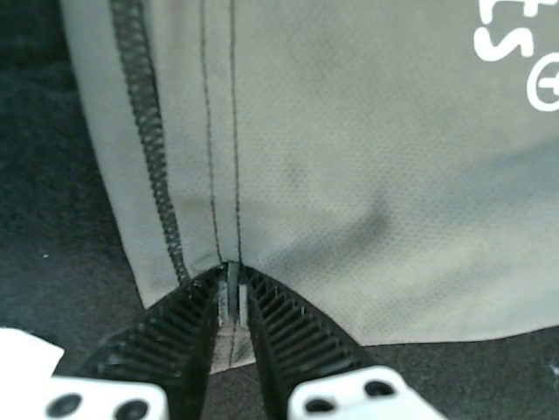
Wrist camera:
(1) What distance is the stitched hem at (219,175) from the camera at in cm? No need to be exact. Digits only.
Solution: 13
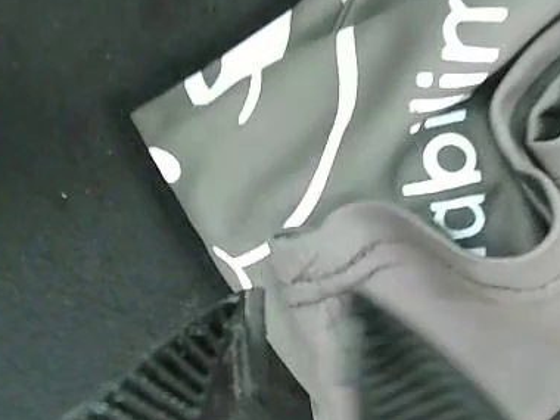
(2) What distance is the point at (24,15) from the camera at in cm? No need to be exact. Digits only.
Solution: 22
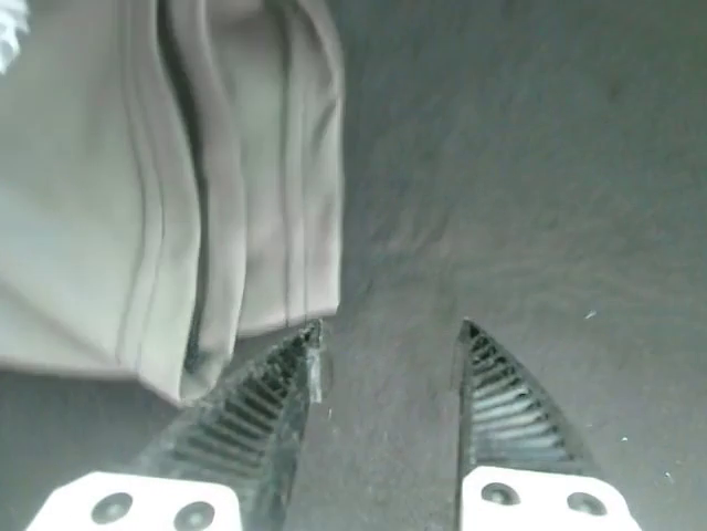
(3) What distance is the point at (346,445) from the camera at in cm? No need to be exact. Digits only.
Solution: 21
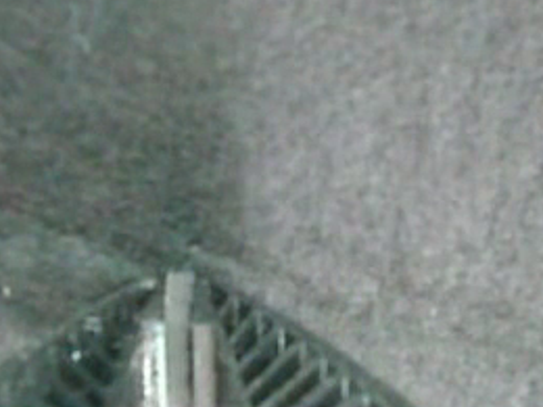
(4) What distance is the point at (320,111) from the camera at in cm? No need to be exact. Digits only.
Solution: 16
